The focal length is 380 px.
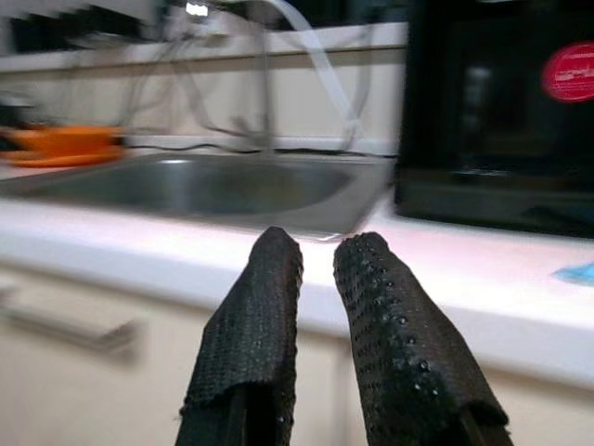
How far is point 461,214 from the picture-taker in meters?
0.33

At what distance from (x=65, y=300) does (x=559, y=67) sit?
0.49 meters

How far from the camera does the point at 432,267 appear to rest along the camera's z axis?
10.07 inches

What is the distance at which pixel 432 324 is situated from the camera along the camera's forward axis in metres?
0.07

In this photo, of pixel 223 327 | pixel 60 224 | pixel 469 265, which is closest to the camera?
pixel 223 327

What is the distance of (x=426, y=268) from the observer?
0.25m

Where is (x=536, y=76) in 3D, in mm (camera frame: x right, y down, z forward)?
(213, -124, 327)

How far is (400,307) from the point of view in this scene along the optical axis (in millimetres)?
68

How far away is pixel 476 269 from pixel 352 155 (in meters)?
0.52

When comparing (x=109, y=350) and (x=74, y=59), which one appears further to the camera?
(x=74, y=59)

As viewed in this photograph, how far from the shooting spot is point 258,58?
0.76m

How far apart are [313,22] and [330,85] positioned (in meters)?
0.13

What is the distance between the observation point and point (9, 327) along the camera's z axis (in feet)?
1.26

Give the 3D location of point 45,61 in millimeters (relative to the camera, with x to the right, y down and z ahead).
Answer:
(-655, -404, 968)

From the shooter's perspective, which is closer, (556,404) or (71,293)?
(556,404)

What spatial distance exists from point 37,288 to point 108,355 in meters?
0.09

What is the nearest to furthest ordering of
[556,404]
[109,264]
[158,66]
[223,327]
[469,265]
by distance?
[223,327] < [556,404] < [469,265] < [109,264] < [158,66]

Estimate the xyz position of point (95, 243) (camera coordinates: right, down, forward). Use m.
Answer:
(-0.165, 0.022, 0.305)

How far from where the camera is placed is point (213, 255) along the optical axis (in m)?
0.28

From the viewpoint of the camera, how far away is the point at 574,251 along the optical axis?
0.27 meters

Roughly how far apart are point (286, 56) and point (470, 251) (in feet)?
1.98

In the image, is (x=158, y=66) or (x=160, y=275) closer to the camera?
(x=160, y=275)

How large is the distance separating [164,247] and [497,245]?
260mm
